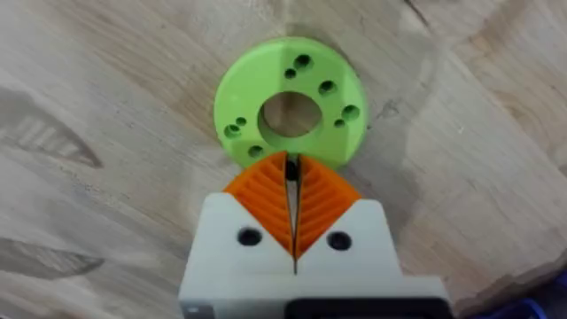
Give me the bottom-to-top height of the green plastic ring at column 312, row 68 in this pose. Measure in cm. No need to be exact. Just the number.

4

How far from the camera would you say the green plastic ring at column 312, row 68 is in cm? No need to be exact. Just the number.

17

